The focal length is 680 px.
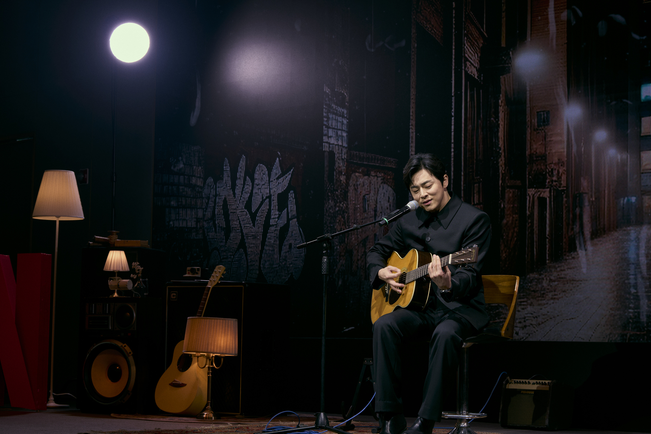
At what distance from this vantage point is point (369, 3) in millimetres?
4757

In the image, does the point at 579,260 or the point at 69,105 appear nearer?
the point at 579,260

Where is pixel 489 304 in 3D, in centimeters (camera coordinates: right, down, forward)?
(94, 50, 389)

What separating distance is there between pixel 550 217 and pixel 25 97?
4134 millimetres

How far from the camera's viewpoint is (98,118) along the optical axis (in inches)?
208

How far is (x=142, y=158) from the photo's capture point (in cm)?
523

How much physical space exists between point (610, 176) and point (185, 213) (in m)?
2.99

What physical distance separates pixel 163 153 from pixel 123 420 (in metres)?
2.15

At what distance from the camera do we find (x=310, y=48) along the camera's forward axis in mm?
4965

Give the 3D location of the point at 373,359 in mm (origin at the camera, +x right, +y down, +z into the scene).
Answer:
(210, 624, 2972)

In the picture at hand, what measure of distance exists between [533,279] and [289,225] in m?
1.76

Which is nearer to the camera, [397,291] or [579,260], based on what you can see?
[397,291]

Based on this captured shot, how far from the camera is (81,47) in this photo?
5.45 meters

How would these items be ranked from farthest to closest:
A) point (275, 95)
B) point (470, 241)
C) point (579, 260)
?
1. point (275, 95)
2. point (579, 260)
3. point (470, 241)

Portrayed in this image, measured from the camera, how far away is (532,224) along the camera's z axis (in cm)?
407

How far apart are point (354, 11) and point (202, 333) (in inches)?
98.8

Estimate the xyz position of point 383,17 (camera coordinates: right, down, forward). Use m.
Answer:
(0.40, -1.38, 4.72)

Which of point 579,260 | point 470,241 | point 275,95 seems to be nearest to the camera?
point 470,241

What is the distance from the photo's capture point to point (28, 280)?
4335 millimetres

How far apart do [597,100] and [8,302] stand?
3.80m

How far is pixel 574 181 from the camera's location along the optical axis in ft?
12.9

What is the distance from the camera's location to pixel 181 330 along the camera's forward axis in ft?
13.7

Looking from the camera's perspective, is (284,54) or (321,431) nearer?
(321,431)
